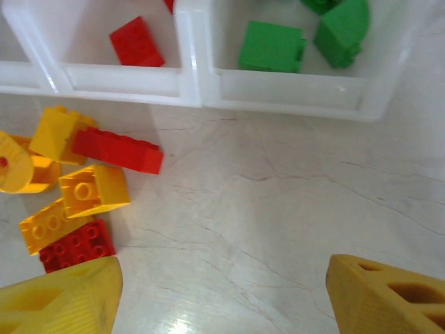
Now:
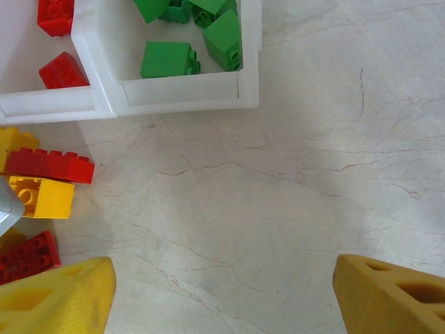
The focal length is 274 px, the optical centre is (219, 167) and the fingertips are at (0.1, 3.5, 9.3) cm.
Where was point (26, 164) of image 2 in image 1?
[95, 147]
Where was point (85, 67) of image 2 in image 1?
[181, 49]
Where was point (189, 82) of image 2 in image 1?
[301, 83]
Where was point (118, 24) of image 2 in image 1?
out of view
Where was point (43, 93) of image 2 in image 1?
[122, 70]
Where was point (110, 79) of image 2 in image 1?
[208, 67]
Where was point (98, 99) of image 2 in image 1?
[186, 85]
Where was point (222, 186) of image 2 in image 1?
[309, 202]
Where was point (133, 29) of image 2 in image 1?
[231, 2]
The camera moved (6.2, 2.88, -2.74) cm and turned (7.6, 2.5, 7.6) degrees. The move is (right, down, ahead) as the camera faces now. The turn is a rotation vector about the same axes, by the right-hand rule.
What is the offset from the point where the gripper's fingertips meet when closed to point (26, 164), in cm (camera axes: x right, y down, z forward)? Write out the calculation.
Match in image 1: (95, 147)
Lens distortion: small
With the camera's turn undone = (95, 147) rotated by (-7.6, -2.5, -7.6) degrees = (81, 201)
Parallax in x = 81 - 26 = 55 px
Pixels from centre = 81 - 219 = -138 px
Depth = (focal length * move right - pixels from centre * move ahead) / parallax = (274 * 6.2 - (-138) * (-2.74)) / 55 = (1698.8 - 378.12) / 55 = 1320.68 / 55 = 24.0 cm
Right of the camera ~ -17.1 cm
Down from the camera ~ -0.3 cm
From the fingertips = (right, down, depth) - fingertips = (-17.1, -0.3, 24.0) - (0.1, 3.5, 9.3) = (-17.2, -3.8, 14.7) cm
Would closing now pinch that exact spot? no
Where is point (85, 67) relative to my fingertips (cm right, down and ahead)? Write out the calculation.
Match in image 1: (181, 49)
Lens distortion: small
With the camera's turn undone = (181, 49) rotated by (-7.6, -2.5, -7.6) degrees = (158, 96)
Parallax in x = 158 - 85 = 73 px
Pixels from centre = 158 - 219 = -61 px
Depth = (focal length * move right - pixels from centre * move ahead) / parallax = (274 * 6.2 - (-61) * (-2.74)) / 73 = (1698.8 - 167.14) / 73 = 1531.66 / 73 = 21.0 cm
Right of the camera ~ -10.4 cm
Down from the camera ~ -7.8 cm
From the fingertips = (right, down, depth) - fingertips = (-10.4, -7.8, 21.0) - (0.1, 3.5, 9.3) = (-10.5, -11.3, 11.7) cm
Would closing now pinch that exact spot? no
